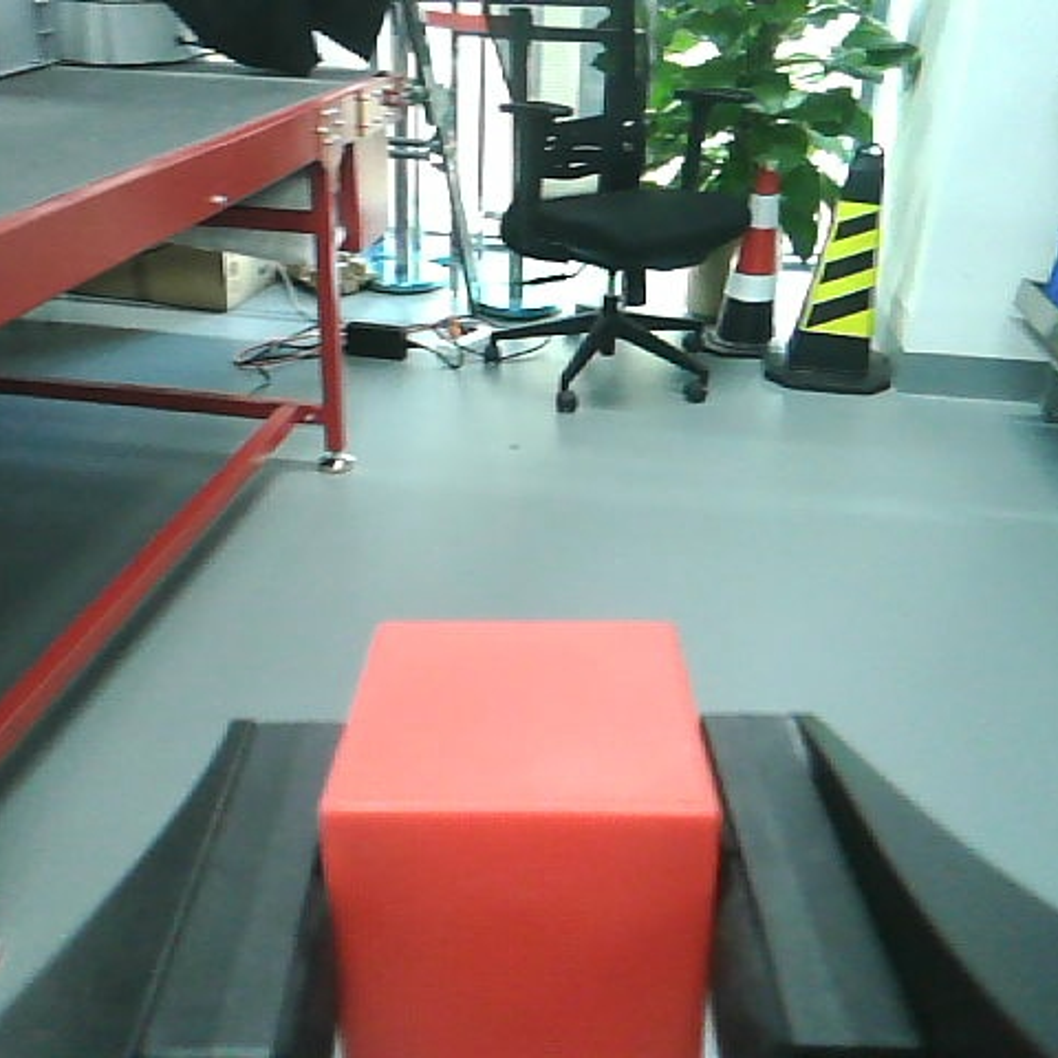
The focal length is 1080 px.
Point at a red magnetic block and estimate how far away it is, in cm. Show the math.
Position in the image: (521, 810)
Opposite edges: (322, 839), (717, 839)
Size in the image = 717 - 322 = 395 px
Actual size ≈ 3.2 cm
Depth = focal length × actual size / size in the image = 1080 × 3.2 / 395 = 8.7 cm
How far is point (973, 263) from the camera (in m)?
2.733
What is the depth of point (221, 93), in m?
2.101
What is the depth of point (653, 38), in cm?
307.1
